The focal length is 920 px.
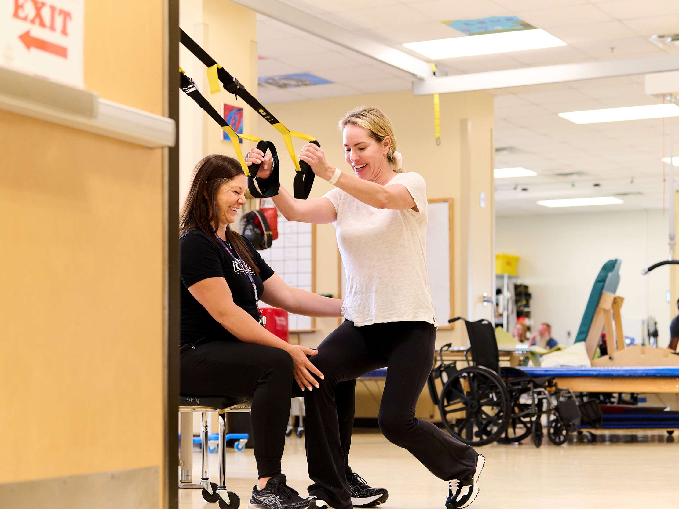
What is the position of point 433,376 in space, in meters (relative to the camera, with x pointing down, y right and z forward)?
(0.96, 0.74, 7.29)

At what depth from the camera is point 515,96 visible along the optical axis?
9433 millimetres

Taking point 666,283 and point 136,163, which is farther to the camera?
point 666,283

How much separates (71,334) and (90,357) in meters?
0.07

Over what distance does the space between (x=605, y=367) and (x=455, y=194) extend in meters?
2.56

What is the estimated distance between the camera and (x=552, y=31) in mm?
7457

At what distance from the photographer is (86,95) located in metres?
1.74

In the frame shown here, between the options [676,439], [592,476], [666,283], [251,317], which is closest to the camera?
[251,317]

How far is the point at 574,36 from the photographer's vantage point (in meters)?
7.60

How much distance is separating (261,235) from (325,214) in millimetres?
3040

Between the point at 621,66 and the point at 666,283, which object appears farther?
the point at 666,283

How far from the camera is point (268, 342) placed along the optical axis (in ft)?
10.0

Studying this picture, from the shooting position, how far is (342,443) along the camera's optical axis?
339 cm

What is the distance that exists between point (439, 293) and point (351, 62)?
239 centimetres

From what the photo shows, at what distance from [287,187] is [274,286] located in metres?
5.70

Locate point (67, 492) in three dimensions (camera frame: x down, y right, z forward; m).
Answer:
(0.45, -0.51, 1.74)

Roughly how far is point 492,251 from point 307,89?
250 cm

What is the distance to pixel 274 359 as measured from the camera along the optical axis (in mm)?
2971

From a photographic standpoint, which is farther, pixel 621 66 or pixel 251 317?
pixel 621 66

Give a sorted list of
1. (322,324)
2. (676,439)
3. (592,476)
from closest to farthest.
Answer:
(592,476) < (676,439) < (322,324)

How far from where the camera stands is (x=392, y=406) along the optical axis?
3.10 metres

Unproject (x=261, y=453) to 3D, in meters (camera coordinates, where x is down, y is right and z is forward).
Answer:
(0.64, -0.25, 2.97)

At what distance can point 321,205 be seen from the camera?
330 centimetres
